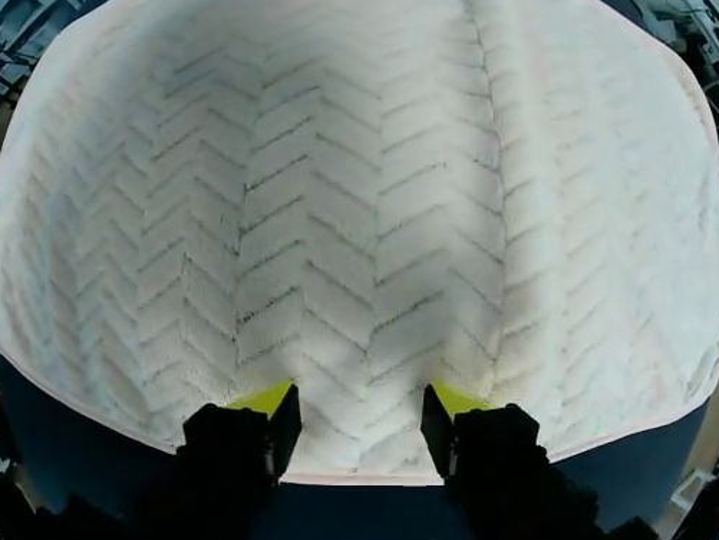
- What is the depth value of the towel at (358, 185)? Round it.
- approx. 4in
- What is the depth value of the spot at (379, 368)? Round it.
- approx. 4in
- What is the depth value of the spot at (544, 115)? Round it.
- approx. 4in
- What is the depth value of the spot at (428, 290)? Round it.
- approx. 4in
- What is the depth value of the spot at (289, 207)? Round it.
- approx. 4in
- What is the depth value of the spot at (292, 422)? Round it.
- approx. 4in
